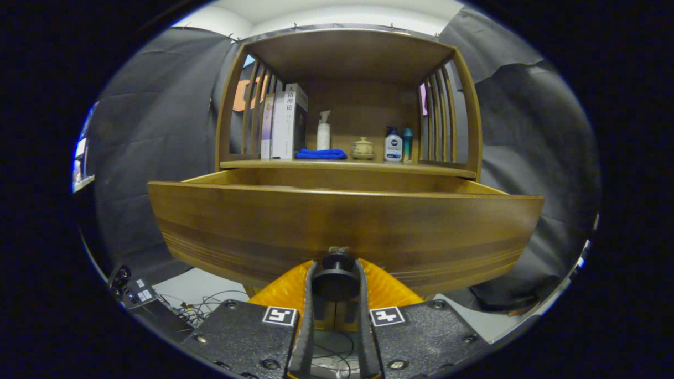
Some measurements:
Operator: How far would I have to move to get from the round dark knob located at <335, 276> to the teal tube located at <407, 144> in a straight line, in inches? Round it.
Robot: 24 inches.
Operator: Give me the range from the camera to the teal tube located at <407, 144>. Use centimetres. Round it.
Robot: 58 centimetres.
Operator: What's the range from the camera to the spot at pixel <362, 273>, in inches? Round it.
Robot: 4 inches.
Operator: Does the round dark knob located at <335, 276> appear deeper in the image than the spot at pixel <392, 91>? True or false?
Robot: False.
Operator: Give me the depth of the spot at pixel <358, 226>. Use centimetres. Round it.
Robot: 14 centimetres.
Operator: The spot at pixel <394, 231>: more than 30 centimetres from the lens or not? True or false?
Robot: False.
